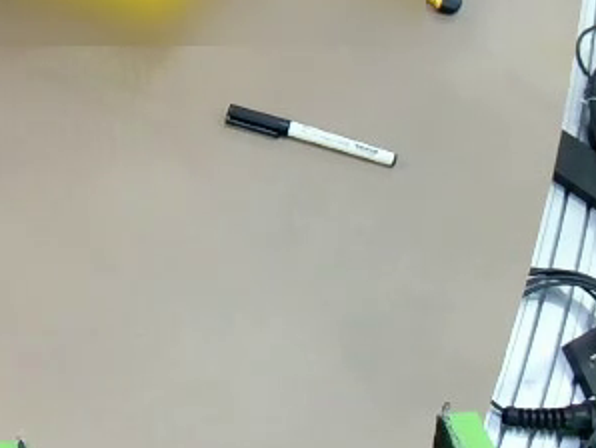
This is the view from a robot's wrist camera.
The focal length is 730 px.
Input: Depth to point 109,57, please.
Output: 57.8 centimetres
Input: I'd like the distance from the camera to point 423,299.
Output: 52.5 centimetres
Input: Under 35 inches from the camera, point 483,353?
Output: yes
